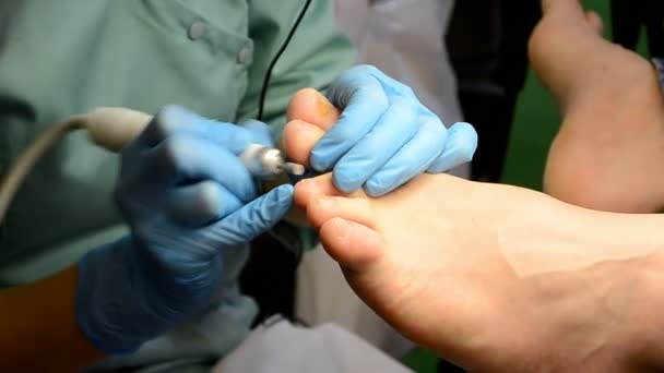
the blue latex glove at (x=173, y=229) how wide
Use inches. Digits only.
3.2

How far into the scene is the blue latex glove at (x=173, y=229), counting from the camera in inches? Digits only.
30.8

